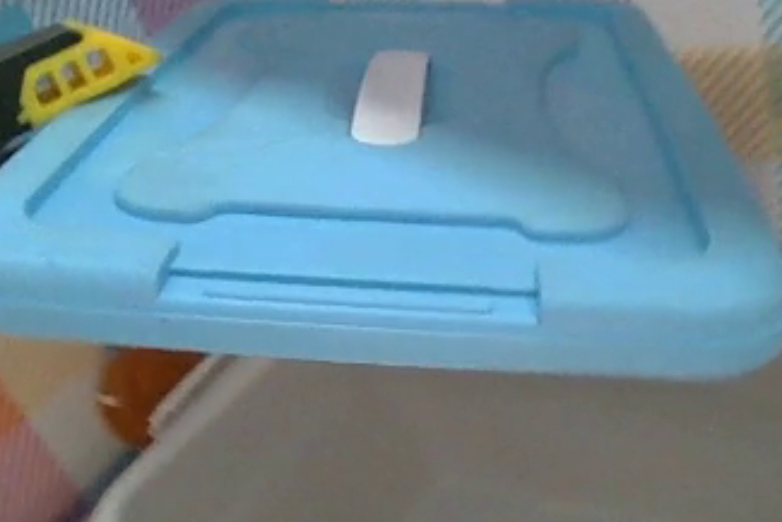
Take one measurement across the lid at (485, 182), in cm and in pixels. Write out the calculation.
True span ≈ 23.0 cm
Edge pixels: (7, 161), (755, 194)
Apparent span = √((755 - 7)² + (194 - 161)²) = 749 px
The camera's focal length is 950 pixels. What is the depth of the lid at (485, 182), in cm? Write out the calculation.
Depth = focal length × true span / apparent span = 950 × 23.0 / 749 = 29.2 cm
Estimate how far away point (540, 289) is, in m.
0.240
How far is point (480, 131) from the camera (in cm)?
33.3
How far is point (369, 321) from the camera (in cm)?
24.2
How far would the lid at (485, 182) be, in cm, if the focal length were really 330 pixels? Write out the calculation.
Depth = focal length × true span / apparent span = 330 × 23.0 / 749 = 10.1 cm
